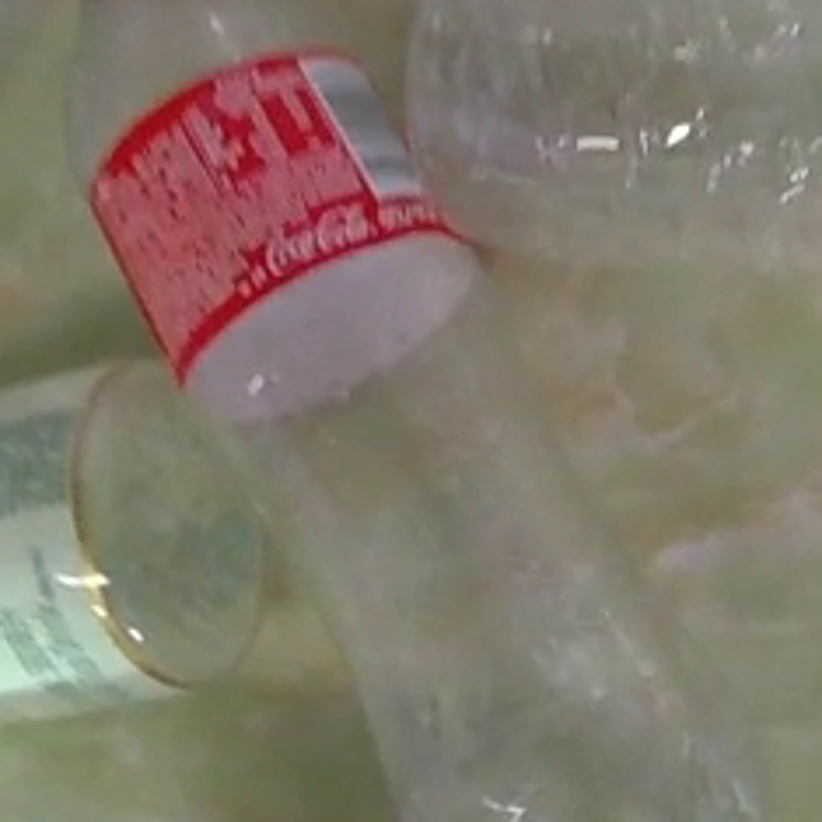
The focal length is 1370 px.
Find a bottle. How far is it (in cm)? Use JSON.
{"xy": [561, 746], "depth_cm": 22.5}
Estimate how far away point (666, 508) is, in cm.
27.4
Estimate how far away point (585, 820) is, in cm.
22.0
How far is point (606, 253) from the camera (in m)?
0.255
